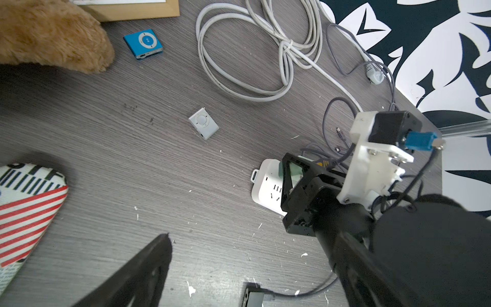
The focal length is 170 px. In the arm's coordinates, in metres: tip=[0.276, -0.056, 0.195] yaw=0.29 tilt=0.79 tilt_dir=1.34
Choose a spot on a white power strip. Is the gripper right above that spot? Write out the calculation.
White power strip: at (266, 180)
Spot straight below the gripper: (195, 207)
Error right in the picture ≈ 0.104 m
Error up in the picture ≈ 0.036 m
Picture right, in the arm's axes = (cos(yaw), sin(yaw)) = (cos(0.29), sin(0.29)) = (0.958, 0.286)
Picture up, in the arm's axes = (-sin(yaw), cos(yaw)) = (-0.286, 0.958)
Move = error right × picture right + error up × picture up = 0.104 × (0.958, 0.286) + 0.036 × (-0.286, 0.958) = (0.089, 0.064) m
Target = tip + move = (0.276, -0.056) + (0.089, 0.064) = (0.365, 0.008) m
Distance to move = √(0.089² + 0.064²) = 0.110 m
Lined up (within 0.02 m)? 0.110 ≥ 0.02, so no
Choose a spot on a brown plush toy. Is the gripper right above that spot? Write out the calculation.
Brown plush toy: at (50, 33)
Spot straight below the gripper: (195, 207)
Error right in the picture ≈ -0.156 m
Error up in the picture ≈ 0.164 m
Picture right, in the arm's axes = (cos(yaw), sin(yaw)) = (cos(0.29), sin(0.29)) = (0.958, 0.286)
Picture up, in the arm's axes = (-sin(yaw), cos(yaw)) = (-0.286, 0.958)
Move = error right × picture right + error up × picture up = -0.156 × (0.958, 0.286) + 0.164 × (-0.286, 0.958) = (-0.196, 0.112) m
Target = tip + move = (0.276, -0.056) + (-0.196, 0.112) = (0.080, 0.056) m
Distance to move = √((-0.196)² + 0.112²) = 0.226 m
Lined up (within 0.02 m)? 0.226 ≥ 0.02, so no
